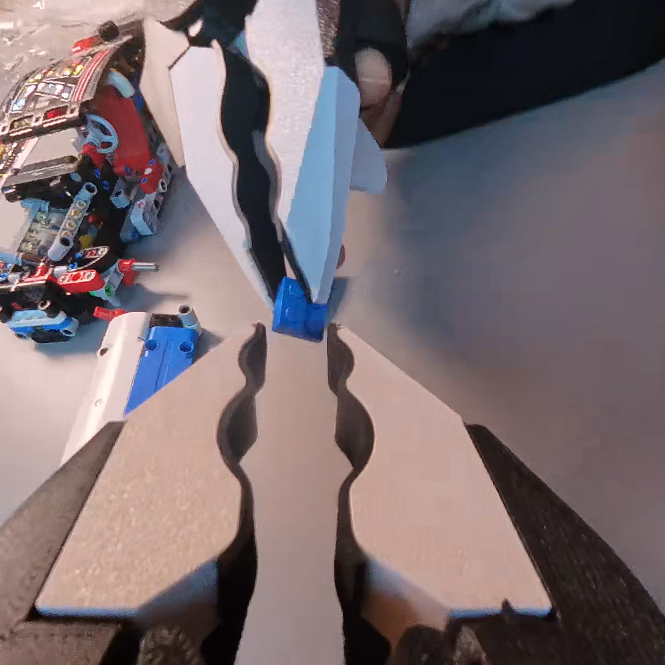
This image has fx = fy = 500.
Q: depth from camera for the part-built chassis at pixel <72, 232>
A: 26.3 cm
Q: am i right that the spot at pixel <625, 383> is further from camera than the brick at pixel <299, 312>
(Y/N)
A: Y
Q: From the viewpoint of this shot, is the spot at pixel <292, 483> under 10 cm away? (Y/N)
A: N
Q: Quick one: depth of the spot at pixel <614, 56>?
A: 26.5 cm
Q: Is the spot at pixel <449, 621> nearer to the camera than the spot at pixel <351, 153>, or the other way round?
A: the spot at pixel <449, 621>
